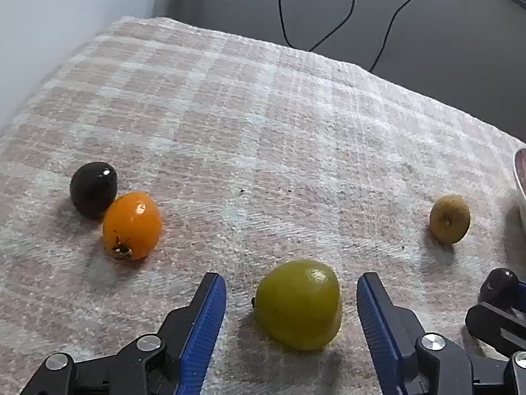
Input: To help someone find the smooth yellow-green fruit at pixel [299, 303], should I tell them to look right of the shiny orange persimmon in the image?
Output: yes
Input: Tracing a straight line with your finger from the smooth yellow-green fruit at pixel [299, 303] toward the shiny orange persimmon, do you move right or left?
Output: left
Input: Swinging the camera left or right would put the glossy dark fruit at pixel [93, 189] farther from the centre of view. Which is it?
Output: right
